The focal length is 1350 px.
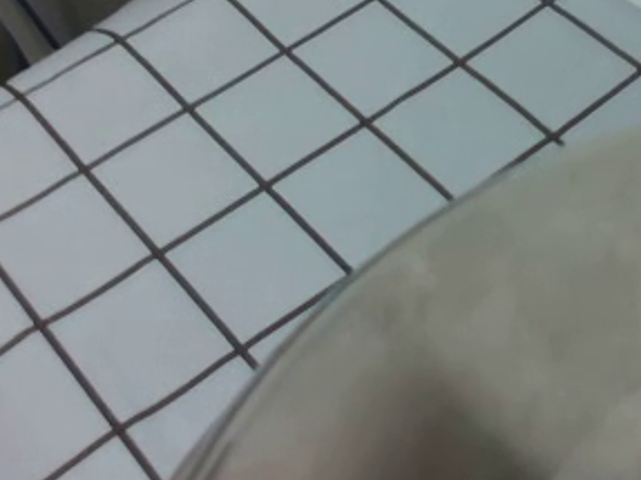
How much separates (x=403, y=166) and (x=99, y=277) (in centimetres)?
10.2

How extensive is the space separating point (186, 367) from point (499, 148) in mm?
123

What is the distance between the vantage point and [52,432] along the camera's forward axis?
1.321ft

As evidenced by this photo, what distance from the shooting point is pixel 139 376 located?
40.9cm

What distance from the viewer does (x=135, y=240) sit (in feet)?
1.46

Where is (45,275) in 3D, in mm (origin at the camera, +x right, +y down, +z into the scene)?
(-86, 11, 441)

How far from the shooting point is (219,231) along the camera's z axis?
439 millimetres

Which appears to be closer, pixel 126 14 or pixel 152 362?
pixel 152 362

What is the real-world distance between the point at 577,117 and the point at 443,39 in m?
0.06

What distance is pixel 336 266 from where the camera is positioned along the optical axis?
0.42m

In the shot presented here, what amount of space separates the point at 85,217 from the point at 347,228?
88mm

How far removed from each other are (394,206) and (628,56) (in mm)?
100

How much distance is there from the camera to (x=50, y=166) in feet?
1.55

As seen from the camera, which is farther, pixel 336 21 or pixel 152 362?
pixel 336 21

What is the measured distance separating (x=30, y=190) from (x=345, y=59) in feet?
0.38

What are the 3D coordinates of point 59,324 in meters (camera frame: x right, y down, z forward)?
(-0.079, 0.026, 0.427)

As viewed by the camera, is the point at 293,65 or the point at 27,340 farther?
the point at 293,65

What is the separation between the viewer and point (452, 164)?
44.0 centimetres

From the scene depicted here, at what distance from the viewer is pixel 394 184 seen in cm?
43.9

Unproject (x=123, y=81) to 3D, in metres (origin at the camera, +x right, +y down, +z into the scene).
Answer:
(-0.070, -0.057, 0.494)

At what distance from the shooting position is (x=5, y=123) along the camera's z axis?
19.33 inches
